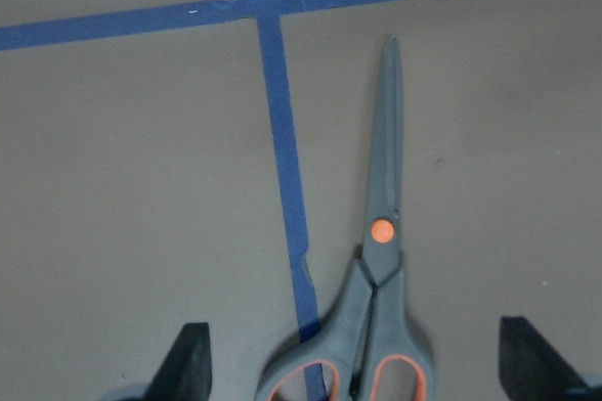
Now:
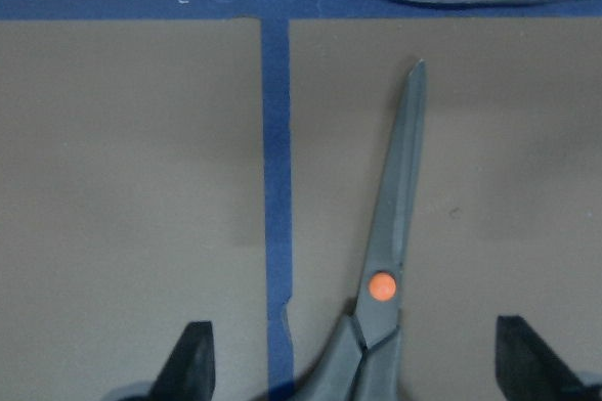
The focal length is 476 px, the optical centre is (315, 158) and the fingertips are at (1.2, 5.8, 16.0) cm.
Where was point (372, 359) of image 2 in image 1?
[380, 294]
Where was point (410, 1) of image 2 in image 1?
out of view
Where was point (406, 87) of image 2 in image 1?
[384, 60]
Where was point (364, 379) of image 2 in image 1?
[376, 310]
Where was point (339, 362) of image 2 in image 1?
[353, 298]
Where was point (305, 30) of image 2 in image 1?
[294, 23]
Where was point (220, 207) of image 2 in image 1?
[240, 178]
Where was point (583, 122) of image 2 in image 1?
[540, 72]
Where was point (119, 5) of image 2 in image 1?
[141, 21]
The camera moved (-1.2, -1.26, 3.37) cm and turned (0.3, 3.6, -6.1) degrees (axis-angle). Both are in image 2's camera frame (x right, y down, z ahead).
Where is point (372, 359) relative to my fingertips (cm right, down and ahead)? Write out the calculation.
In image 1: (380, 294)
Lens distortion: small
With the camera's turn undone = (380, 294) rotated by (-0.3, -3.6, 6.1) degrees = (335, 300)
Shift in y = 300 − 359 = -59 px
Pixels from centre = 300 − 158 = 142 px
Depth = (focal length × move down − pixels from centre × move ahead) / shift = (476 × (-1.26) − 142 × 3.37) / (-59) = (-599.76 − 478.54) / (-59) = -1078.3 / (-59) = 18.3 cm
Right of the camera = (x − centre x) × depth / focal length = (372 − 315) × 18.3 / 476 = 2.2 cm
Down from the camera = (y − centre y) × depth / focal length = (359 − 158) × 18.3 / 476 = 7.7 cm
From the fingertips = (right, down, depth) − fingertips = (2.2, 7.7, 18.3) − (1.2, 5.8, 16.0) = (1.0, 1.9, 2.3) cm
Is that point where the fingertips would close? no
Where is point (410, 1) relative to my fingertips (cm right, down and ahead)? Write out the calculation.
In image 1: out of view, so can't triangulate
Depth by eye ≈ 16.7 cm
Right of the camera = (x − centre x) × depth / focal length = (410 − 315) × 16.7 / 476 = 3.3 cm
Down from the camera = (y − centre y) × depth / focal length = (1 − 158) × 16.7 / 476 = -5.5 cm
From the fingertips = (right, down, depth) − fingertips = (3.3, -5.5, 16.7) − (1.2, 5.8, 16.0) = (2.1, -11.3, 0.7) cm
Is that point where the fingertips would close? no
